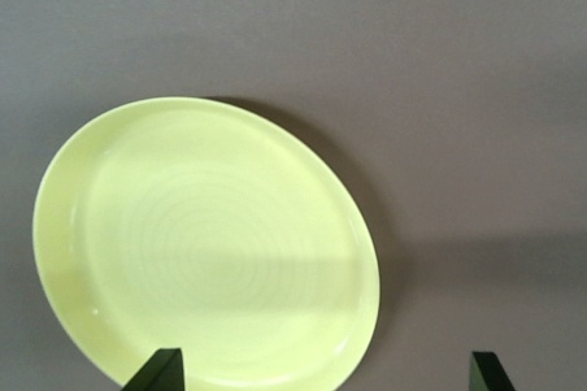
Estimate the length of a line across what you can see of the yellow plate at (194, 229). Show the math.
True size ≈ 18.2 cm
Edge pixels: (43, 180), (371, 335)
Apparent size = √((371 - 43)² + (335 - 180)²) = 363 px
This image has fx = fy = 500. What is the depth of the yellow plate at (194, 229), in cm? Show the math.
Depth = focal length · true size / apparent size = 500 · 18.2 / 363 = 25.1 cm
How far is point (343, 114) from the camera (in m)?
0.23
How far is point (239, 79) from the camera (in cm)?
23.7
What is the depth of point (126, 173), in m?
0.26
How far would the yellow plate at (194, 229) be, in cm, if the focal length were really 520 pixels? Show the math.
Depth = focal length · true size / apparent size = 520 · 18.2 / 363 = 26.1 cm
